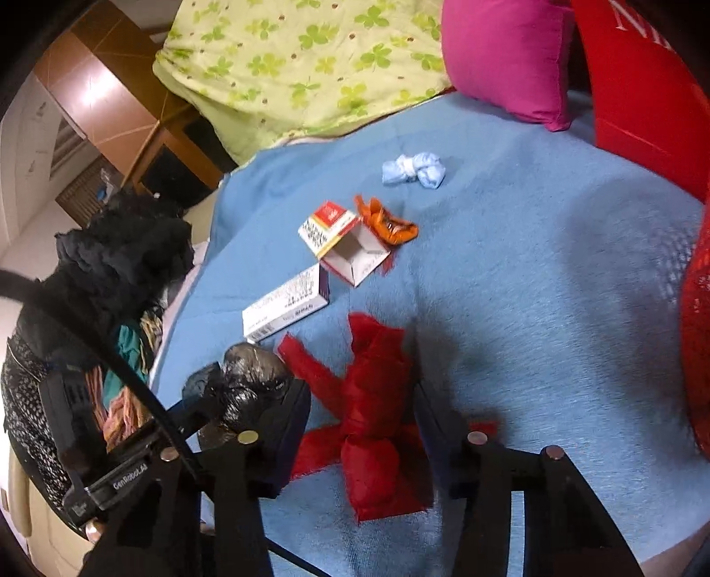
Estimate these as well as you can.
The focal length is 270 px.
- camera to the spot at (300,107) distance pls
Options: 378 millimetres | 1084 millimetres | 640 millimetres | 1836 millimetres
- 640 millimetres
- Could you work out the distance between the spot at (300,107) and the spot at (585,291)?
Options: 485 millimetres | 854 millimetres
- 854 millimetres
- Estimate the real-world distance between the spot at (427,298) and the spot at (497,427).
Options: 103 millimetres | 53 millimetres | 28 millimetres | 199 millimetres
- 103 millimetres
